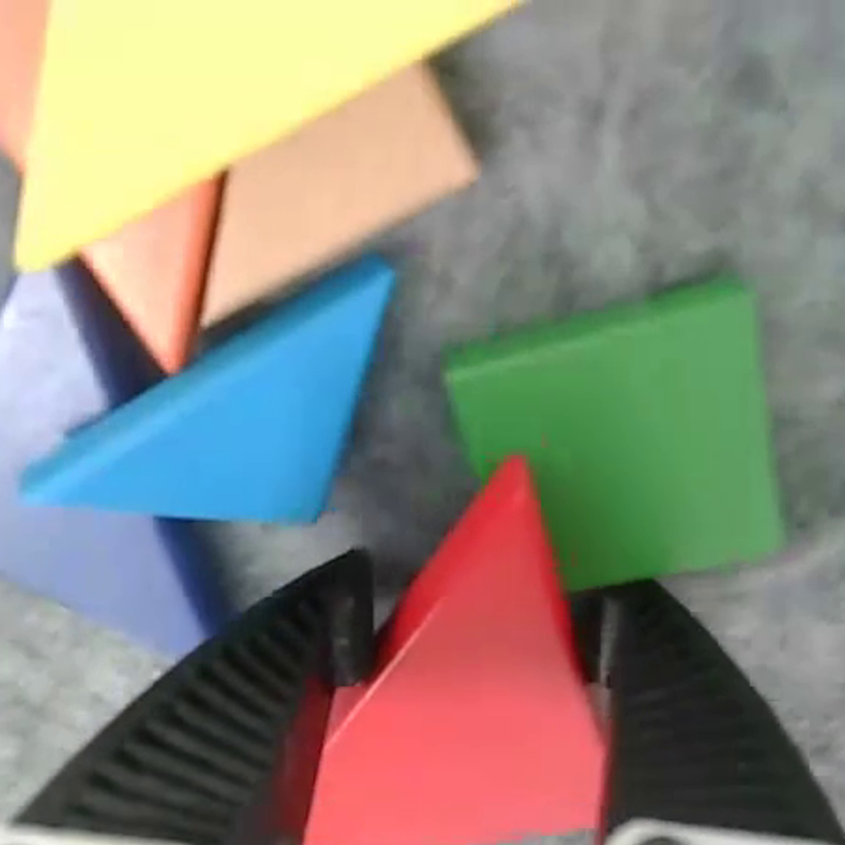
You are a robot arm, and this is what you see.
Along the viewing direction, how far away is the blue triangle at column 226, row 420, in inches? About 3.8 in.
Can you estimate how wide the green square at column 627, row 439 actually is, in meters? 0.034 m
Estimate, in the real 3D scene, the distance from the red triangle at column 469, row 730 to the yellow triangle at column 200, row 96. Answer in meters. Estimated: 0.085 m.
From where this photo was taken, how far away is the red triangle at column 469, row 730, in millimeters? Depth: 116 mm.
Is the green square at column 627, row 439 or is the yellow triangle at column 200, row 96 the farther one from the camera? Farther: the green square
